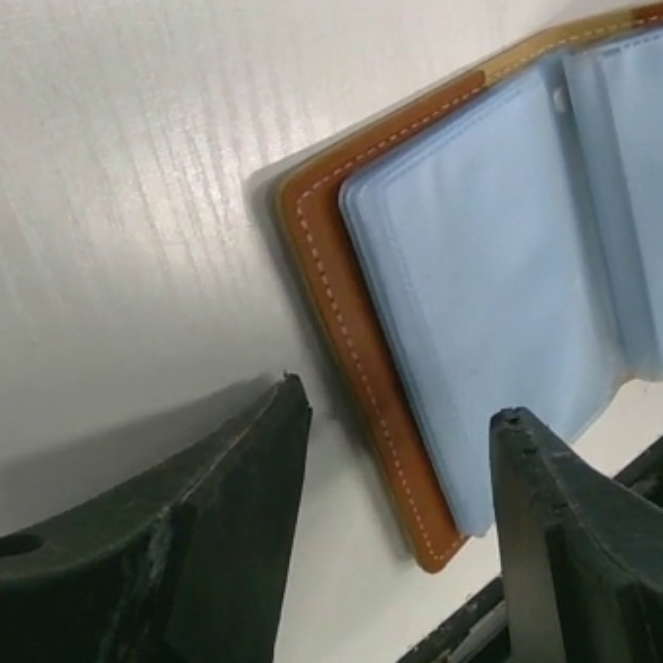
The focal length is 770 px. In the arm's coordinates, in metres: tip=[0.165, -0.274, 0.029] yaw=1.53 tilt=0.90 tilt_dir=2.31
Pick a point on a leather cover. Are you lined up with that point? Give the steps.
Leather cover: at (308, 196)
Going straight down, the gripper lands at: (353, 408)
Error right in the image ~ -0.009 m
Error up in the image ~ 0.045 m
Image right, in the arm's axes = (cos(yaw), sin(yaw)) = (cos(1.53), sin(1.53)) = (0.041, 0.999)
Image up, in the arm's axes = (-sin(yaw), cos(yaw)) = (-0.999, 0.041)
Move = error right * image right + error up * image up = -0.009 * (0.041, 0.999) + 0.045 * (-0.999, 0.041) = (-0.045, -0.007) m
New position = tip + move = (0.165, -0.274) + (-0.045, -0.007) = (0.120, -0.281) m
Distance to move = sqrt((-0.045)**2 + (-0.007)**2) = 0.046 m
Lined up (within 0.02 m)? 0.046 >= 0.02, so no
